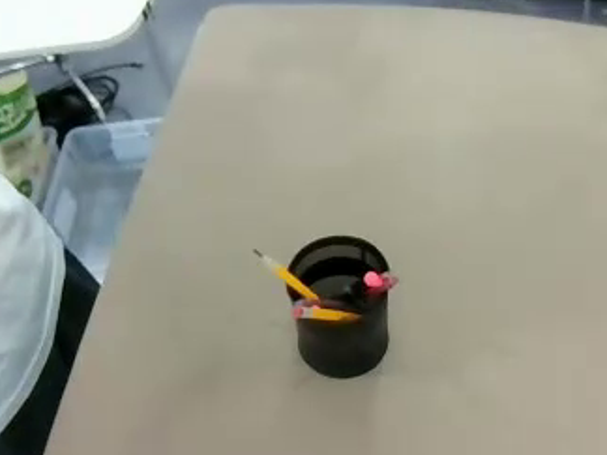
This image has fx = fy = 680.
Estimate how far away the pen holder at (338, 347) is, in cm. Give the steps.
Actual size ≈ 12.1 cm
Edges: (339, 236), (339, 377)
Size in the image = 377 − 236 = 141 px
Depth = focal length × actual size / size in the image = 680 × 12.1 / 141 = 58.4 cm
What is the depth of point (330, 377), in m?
0.60
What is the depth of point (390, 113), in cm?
75.1
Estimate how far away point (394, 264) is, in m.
0.65
